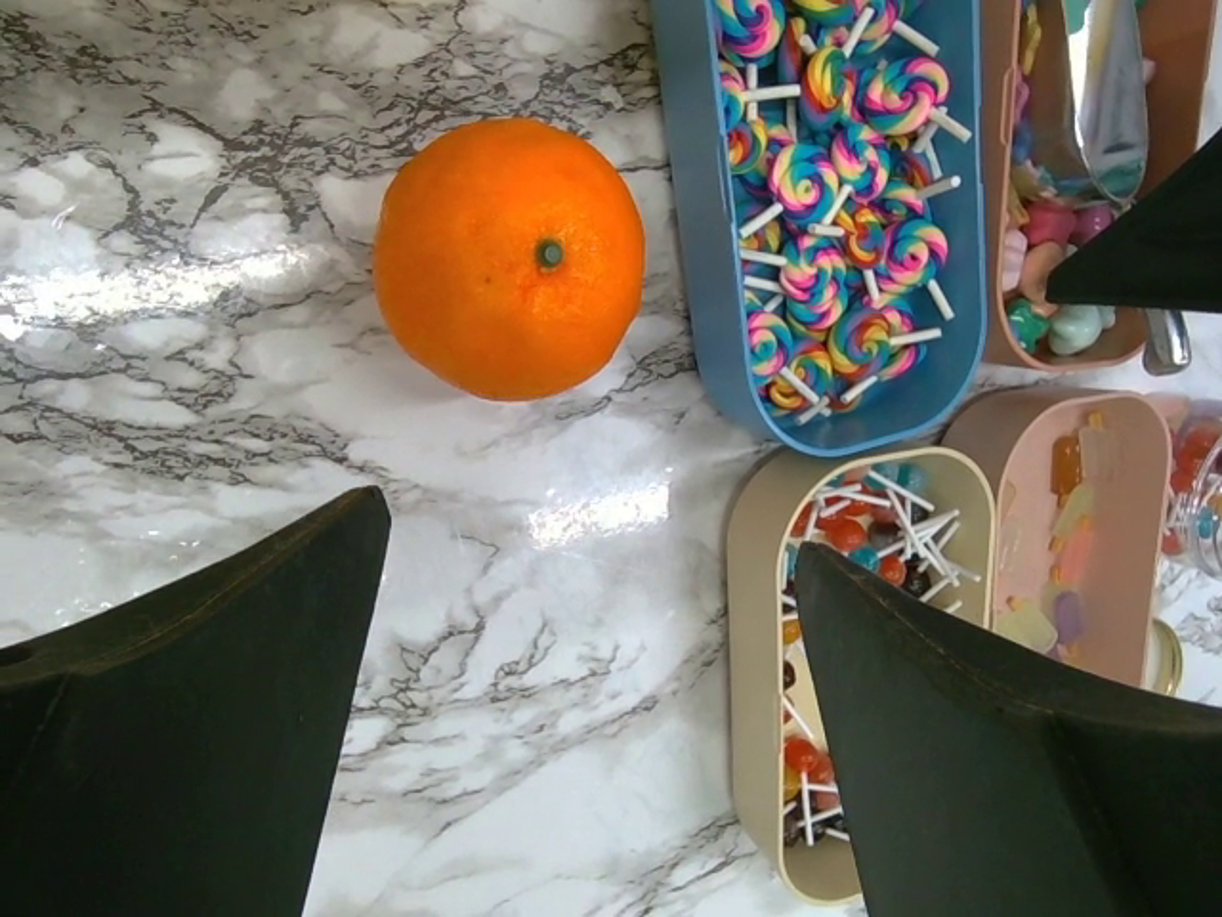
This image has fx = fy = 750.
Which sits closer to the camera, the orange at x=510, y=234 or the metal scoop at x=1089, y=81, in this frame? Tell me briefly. The orange is closer to the camera.
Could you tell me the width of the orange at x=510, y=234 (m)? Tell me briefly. Around 0.070 metres, I'd say.
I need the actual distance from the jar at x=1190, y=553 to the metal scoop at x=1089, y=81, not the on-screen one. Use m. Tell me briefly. roughly 0.217 metres
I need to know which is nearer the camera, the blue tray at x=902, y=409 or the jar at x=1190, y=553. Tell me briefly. The blue tray is closest.
